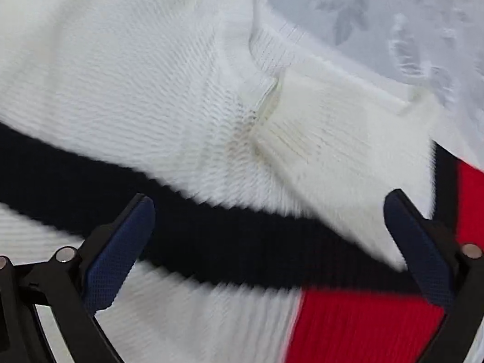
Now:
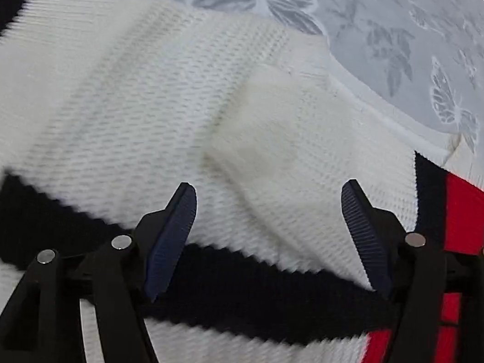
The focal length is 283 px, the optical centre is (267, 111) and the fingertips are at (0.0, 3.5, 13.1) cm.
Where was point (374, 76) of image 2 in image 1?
[318, 25]
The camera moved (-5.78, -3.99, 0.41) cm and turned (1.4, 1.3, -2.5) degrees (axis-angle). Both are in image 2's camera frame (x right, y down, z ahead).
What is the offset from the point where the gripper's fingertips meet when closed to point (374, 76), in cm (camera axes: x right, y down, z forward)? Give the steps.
Match in image 1: (318, 25)
Lens distortion: too large to triangulate
Estimated depth ≈ 25.7 cm
Right of the camera ≈ 10.3 cm
Down from the camera ≈ -3.4 cm
Offset = (right, down, depth) − fingertips = (10.3, -3.4, 25.7) − (0.0, 3.5, 13.1) = (10.3, -6.9, 12.6) cm
Between the fingers? no
